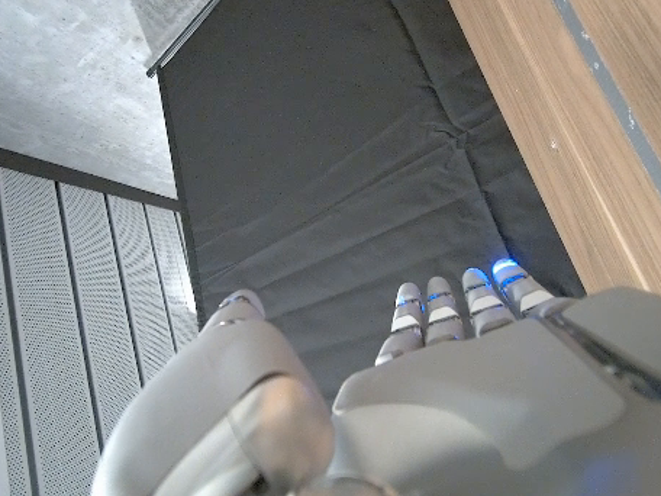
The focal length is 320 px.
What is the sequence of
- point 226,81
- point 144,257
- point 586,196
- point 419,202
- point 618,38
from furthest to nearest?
point 144,257, point 226,81, point 419,202, point 586,196, point 618,38

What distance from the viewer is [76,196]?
4.916 feet

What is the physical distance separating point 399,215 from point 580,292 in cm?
35.1

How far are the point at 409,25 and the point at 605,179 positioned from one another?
567mm

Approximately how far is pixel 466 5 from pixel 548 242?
0.38 m

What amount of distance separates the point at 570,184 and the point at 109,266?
5.607 feet

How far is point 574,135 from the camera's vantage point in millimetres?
317

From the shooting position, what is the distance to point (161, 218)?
1845 mm

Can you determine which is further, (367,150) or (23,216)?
(23,216)

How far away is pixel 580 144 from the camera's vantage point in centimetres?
31.3

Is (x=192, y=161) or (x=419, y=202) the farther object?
(x=192, y=161)

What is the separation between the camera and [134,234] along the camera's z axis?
1.68 m

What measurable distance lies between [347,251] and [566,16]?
53.4 cm

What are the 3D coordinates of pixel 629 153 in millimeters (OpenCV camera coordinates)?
(242, -70, 244)

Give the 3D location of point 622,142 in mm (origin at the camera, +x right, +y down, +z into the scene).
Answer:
(239, -79, 247)

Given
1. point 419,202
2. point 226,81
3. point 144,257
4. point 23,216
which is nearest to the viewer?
point 419,202

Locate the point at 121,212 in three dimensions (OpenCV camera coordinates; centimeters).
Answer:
(-101.2, -15.6, 165.5)

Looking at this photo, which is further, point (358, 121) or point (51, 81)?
point (51, 81)

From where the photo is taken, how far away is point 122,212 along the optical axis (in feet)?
5.45

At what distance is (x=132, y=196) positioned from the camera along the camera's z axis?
174.9 cm

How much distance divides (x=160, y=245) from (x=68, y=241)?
41.1 cm

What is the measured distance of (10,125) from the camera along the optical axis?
1.25 m

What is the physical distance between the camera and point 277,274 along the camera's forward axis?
2.671ft
